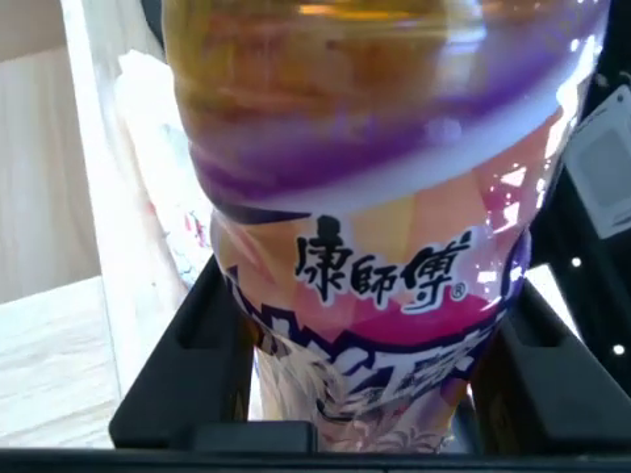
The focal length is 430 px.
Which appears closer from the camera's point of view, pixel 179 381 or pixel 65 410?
pixel 179 381

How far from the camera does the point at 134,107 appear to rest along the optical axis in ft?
1.304

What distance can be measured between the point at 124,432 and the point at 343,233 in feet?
0.149

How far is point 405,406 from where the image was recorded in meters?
0.087

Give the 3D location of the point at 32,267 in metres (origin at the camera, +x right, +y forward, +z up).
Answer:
(-0.555, 0.848, -0.061)

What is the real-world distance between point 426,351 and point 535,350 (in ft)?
0.069

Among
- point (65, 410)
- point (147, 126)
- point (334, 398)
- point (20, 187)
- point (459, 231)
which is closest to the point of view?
point (459, 231)

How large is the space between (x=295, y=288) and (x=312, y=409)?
3.2 cm

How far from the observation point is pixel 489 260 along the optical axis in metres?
0.069

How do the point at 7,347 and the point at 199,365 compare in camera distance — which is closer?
the point at 199,365

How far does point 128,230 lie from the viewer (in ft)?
1.179

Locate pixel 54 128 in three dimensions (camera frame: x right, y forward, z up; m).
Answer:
(-0.579, 0.960, 0.241)

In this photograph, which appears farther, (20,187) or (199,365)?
(20,187)

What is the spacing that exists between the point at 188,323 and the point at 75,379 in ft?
0.886

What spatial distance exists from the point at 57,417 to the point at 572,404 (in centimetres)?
32.7

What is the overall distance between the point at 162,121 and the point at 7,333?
247 millimetres

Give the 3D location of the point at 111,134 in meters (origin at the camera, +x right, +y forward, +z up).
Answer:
(-0.177, 0.375, 0.088)

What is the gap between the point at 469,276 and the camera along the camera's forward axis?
7.0 cm

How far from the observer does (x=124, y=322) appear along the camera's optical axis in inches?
12.24

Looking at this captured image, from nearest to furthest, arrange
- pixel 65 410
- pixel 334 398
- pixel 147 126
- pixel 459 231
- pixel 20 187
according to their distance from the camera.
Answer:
pixel 459 231 → pixel 334 398 → pixel 65 410 → pixel 147 126 → pixel 20 187

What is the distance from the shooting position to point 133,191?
15.48 inches

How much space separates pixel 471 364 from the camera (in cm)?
8.6

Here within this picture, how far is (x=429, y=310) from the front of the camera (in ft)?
0.234
